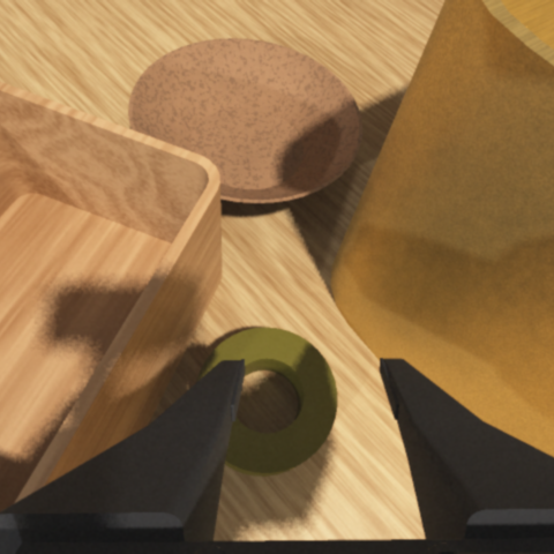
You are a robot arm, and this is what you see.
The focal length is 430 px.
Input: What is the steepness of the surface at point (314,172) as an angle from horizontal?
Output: 42 deg.
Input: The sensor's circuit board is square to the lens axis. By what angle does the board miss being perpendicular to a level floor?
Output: 61 deg.
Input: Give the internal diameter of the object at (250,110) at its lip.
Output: 13 cm.
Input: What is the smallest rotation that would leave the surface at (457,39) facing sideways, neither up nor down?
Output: 0 deg.
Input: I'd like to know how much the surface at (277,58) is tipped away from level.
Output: 47 deg.
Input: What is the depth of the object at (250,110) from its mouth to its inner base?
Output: 3 cm.
